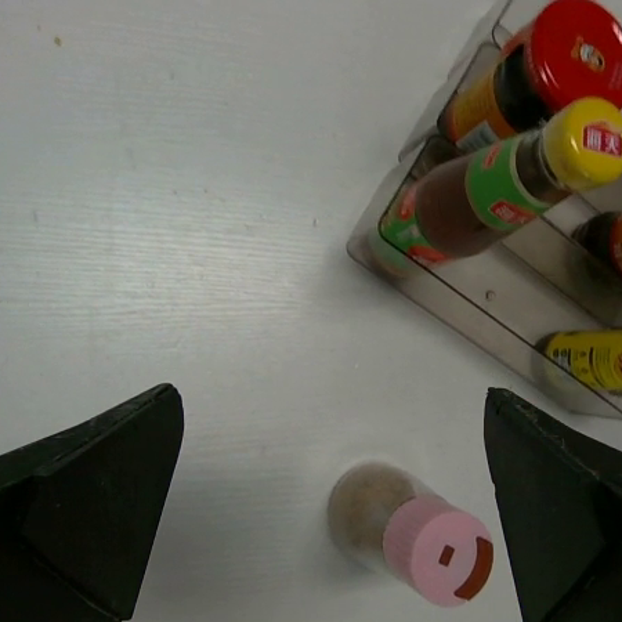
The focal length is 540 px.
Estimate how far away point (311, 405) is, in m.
0.354
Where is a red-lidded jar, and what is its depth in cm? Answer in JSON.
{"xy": [574, 54], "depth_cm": 27.0}
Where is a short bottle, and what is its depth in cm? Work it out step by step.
Location: (398, 528)
Opposite edges: (388, 571), (434, 494)
Apparent size = sqrt((434 - 388)^2 + (571 - 494)^2) = 90 px
Real size ≈ 4.6 cm
Distance = focal length * real size / apparent size = 540 * 4.6 / 90 = 27.6 cm
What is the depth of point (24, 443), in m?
0.297
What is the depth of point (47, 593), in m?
0.085
